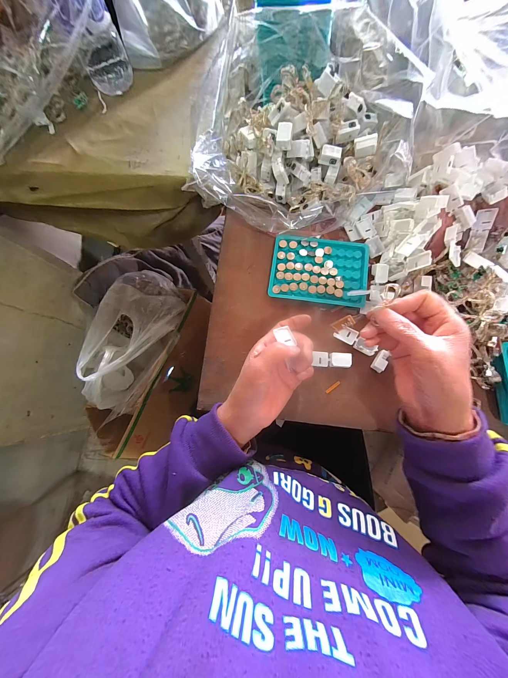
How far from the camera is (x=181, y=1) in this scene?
1.190ft

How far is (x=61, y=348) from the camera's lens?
2.181ft

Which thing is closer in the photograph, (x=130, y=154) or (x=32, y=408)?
(x=130, y=154)

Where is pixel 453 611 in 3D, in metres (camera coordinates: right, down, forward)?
(0.151, 0.205, 0.182)

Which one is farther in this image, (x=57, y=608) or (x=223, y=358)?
(x=223, y=358)

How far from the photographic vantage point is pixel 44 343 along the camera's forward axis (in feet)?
1.986

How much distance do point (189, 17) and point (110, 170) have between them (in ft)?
0.870

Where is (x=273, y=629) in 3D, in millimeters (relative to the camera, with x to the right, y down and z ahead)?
(13, 184, 153)

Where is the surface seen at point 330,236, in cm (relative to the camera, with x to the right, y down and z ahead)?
(11.2, -15.0, 35.4)

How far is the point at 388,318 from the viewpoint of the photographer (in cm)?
21.7

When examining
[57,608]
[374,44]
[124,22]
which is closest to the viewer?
[57,608]

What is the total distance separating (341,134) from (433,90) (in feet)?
0.317

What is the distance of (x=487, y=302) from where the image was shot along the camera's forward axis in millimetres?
267

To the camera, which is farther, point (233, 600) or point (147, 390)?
point (147, 390)

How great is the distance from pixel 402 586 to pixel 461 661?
4.0cm

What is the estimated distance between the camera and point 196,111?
36.7 cm

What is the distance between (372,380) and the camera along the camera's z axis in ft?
1.019

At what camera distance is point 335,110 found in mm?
325

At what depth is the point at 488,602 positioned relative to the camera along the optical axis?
8.26 inches

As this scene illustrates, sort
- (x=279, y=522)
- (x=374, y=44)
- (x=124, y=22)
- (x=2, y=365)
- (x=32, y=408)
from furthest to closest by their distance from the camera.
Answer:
(x=32, y=408)
(x=2, y=365)
(x=124, y=22)
(x=374, y=44)
(x=279, y=522)

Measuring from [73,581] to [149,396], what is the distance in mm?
407

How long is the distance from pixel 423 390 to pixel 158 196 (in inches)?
16.86

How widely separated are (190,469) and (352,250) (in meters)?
0.347
